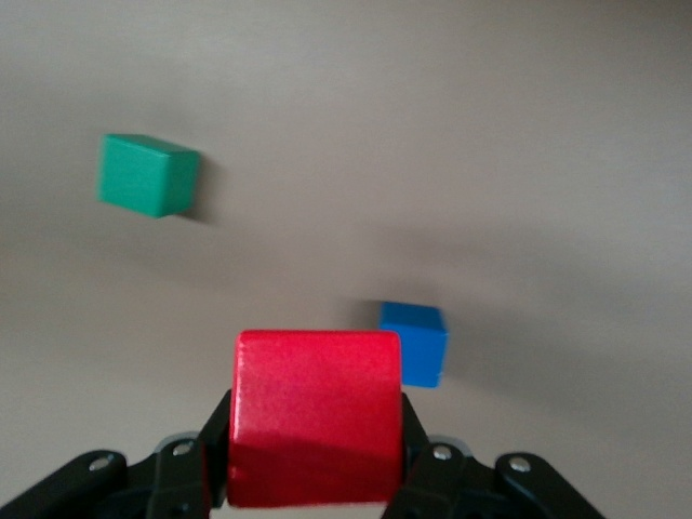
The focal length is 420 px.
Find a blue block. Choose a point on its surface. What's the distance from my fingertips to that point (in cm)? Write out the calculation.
Where the fingertips would meet: at (321, 413), depth: about 16.4 cm
Blue block: at (418, 324), depth: about 31.3 cm
Forward = object depth - fingertip depth = 31.3 - 16.4 = 14.9 cm
Right of the fingertips: about 6.3 cm
Down from the fingertips: about -1.2 cm
Total distance = sqrt(forward^2 + right^2 + down^2) = sqrt(14.9^2 + 6.3^2 + (-1.2)^2) = 16.2 cm
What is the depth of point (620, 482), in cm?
37.4
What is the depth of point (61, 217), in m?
0.359
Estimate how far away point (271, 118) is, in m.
0.320
